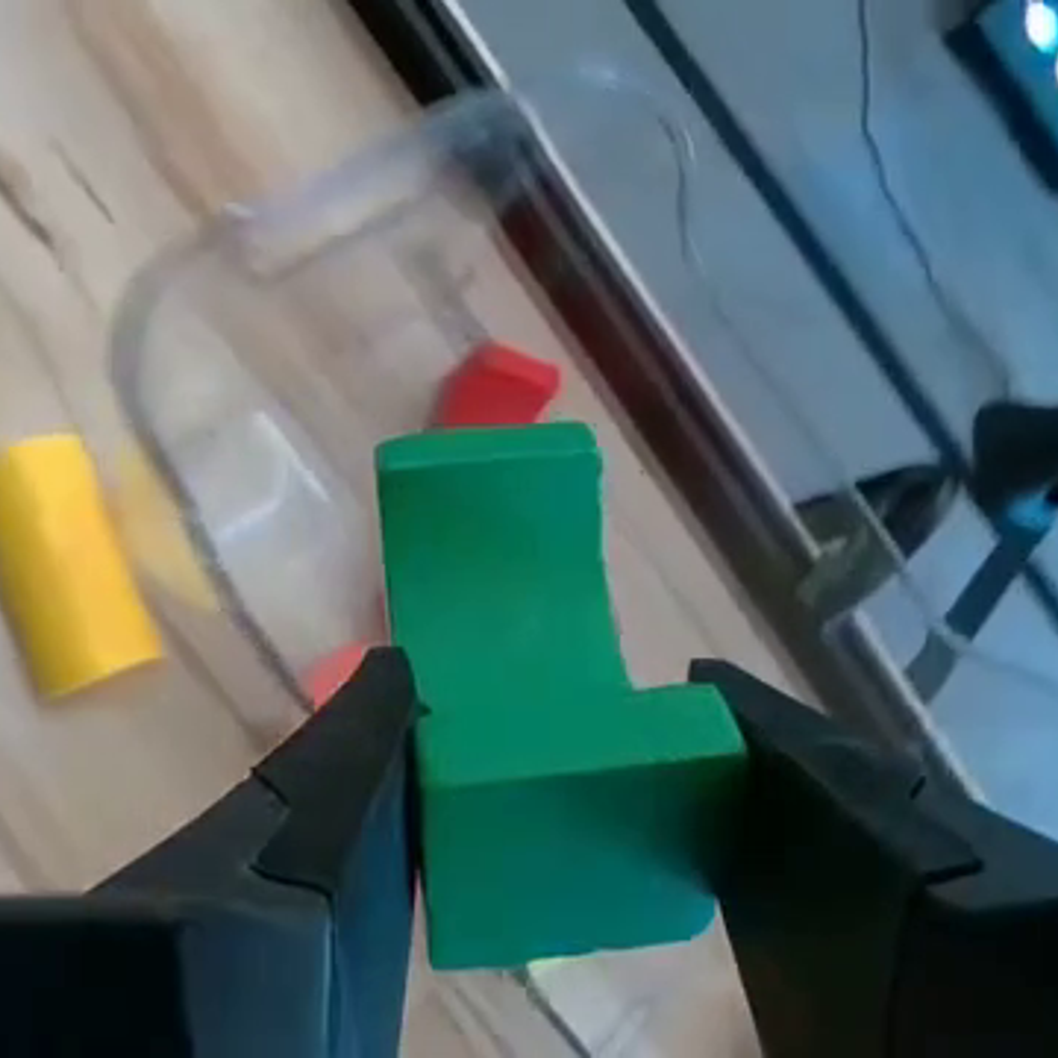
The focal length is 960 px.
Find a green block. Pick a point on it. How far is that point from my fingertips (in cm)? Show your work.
Where the fingertips would meet: at (564, 699), depth ≈ 10.9 cm
Green block: at (530, 692), depth ≈ 9.7 cm
Ahead = object depth − fingertip depth = 9.7 − 10.9 = -1.2 cm
Right of the fingertips ≈ -0.5 cm
Down from the fingertips ≈ -0.3 cm
Distance = √(ahead² + right² + down²) = √((-1.2)² + (-0.5)² + (-0.3)²) = 1.3 cm
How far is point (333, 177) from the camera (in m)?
0.32
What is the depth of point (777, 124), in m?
1.76
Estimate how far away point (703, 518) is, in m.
0.35
